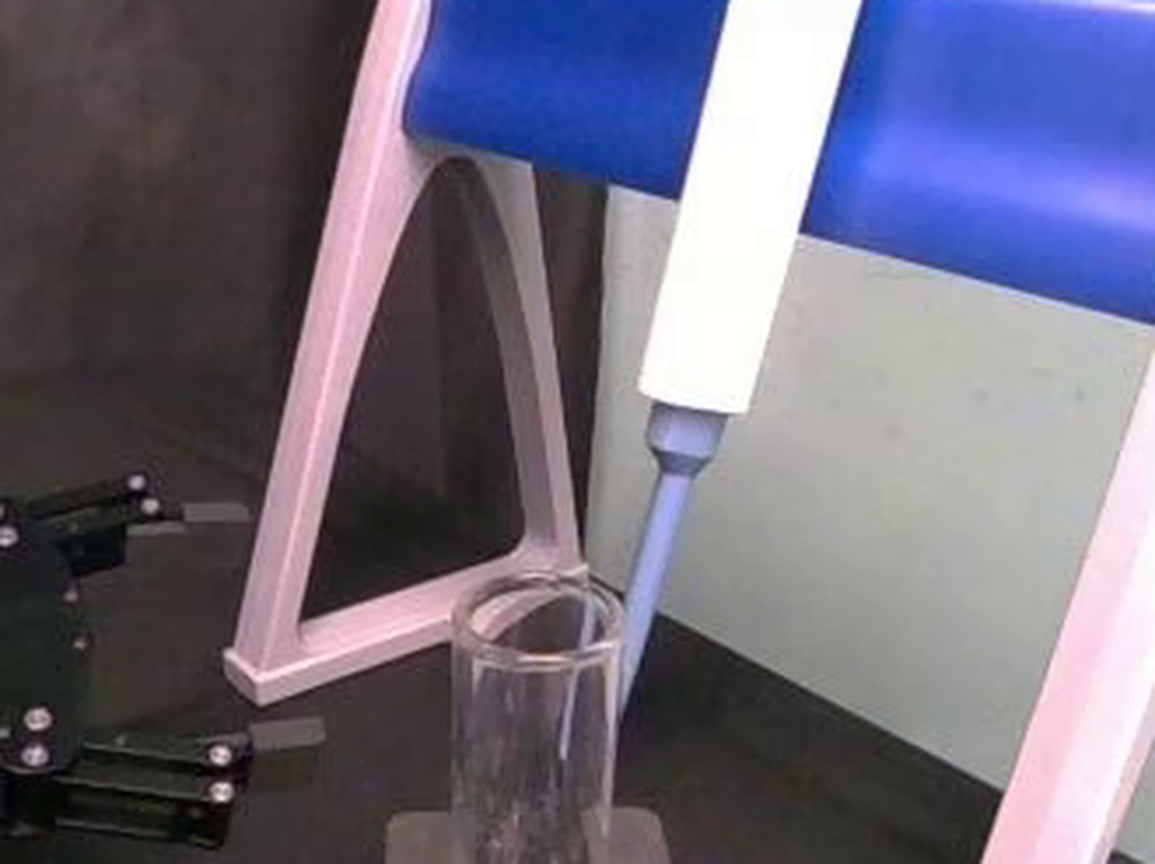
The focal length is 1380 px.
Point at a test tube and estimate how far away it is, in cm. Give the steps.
Location: (533, 634)
Endpoints: (456, 853), (603, 853)
Span in pixels = 603 - 456 = 147 px
True span ≈ 1.5 cm
Depth = focal length * true span / span in pixels = 1380 * 1.5 / 147 = 14.1 cm
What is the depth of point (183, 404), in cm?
76.9
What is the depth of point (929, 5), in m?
0.316
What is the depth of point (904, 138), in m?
0.319
